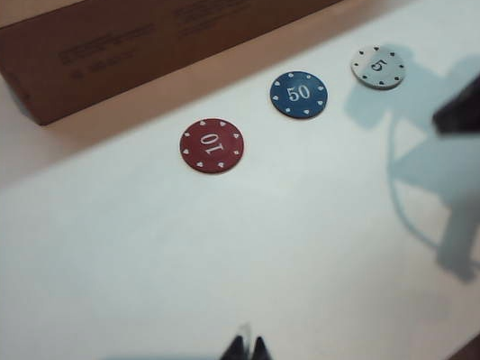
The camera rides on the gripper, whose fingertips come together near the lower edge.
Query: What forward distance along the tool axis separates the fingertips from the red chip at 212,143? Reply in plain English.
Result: About 16.9 centimeters.
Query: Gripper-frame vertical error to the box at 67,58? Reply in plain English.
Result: You need 3.3 centimeters up.
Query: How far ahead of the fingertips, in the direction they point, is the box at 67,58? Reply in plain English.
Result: 16.8 centimeters from the fingertips.
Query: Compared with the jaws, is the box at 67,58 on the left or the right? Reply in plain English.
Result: My answer: left.
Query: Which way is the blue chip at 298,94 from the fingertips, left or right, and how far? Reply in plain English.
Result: Around 1.5 centimeters to the right.
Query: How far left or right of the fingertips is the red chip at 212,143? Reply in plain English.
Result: 3.8 centimeters to the left.
